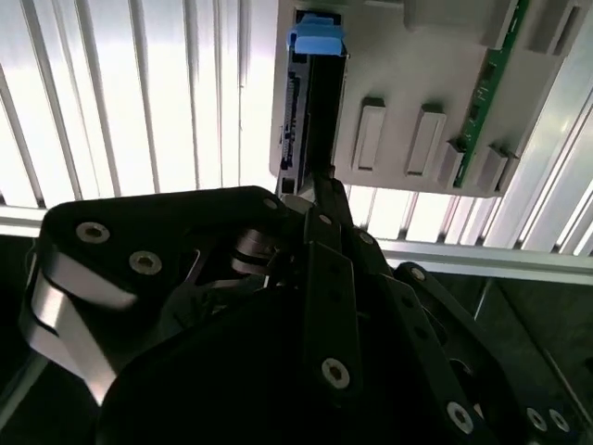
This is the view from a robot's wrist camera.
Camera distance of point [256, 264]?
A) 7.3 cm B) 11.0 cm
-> B)
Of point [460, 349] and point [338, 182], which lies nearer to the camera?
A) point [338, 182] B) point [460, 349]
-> B)
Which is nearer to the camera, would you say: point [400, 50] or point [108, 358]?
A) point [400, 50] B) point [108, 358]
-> B)
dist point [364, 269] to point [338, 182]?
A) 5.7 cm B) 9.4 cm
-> A)
